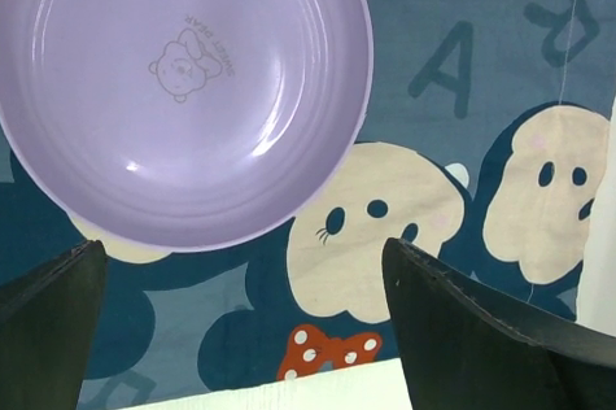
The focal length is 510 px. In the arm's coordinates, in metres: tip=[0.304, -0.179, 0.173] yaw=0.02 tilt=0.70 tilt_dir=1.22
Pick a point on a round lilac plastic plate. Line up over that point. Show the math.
Round lilac plastic plate: pixel (180, 57)
Going straight down, the gripper lands at: (168, 164)
Error right in the image ≈ 0.009 m
Error up in the image ≈ 0.059 m
Image right, in the arm's axes = (cos(yaw), sin(yaw)) = (cos(0.02), sin(0.02)) = (1.000, 0.020)
Image up, in the arm's axes = (-sin(yaw), cos(yaw)) = (-0.020, 1.000)
Move = error right * image right + error up * image up = 0.009 * (1.000, 0.020) + 0.059 * (-0.020, 1.000) = (0.008, 0.059) m
Goal = tip + move = (0.304, -0.179) + (0.008, 0.059) = (0.312, -0.120) m
Distance to move = sqrt(0.008^2 + 0.059^2) = 0.060 m
Lined up to begin with (within 0.02 m)? 0.060 >= 0.02, so no
